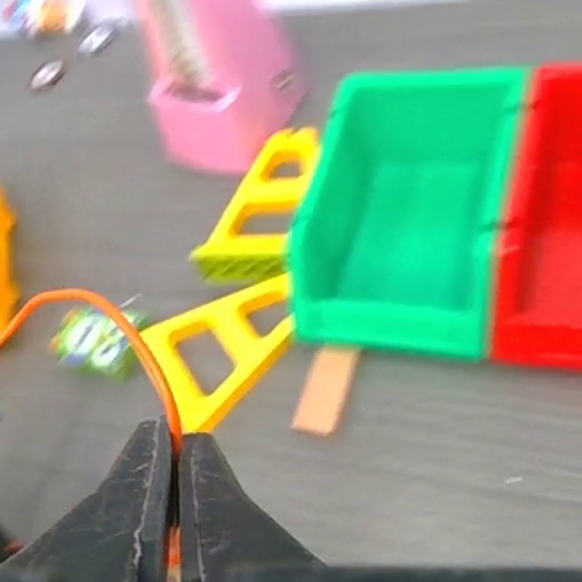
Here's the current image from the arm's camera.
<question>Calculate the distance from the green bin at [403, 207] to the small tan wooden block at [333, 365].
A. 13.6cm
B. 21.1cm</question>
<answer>A</answer>
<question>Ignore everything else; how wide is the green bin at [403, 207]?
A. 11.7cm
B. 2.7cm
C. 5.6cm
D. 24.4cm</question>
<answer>A</answer>
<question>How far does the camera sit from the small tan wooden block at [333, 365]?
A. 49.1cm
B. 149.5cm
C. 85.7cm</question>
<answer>A</answer>
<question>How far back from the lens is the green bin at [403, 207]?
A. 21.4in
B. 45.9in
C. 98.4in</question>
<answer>A</answer>
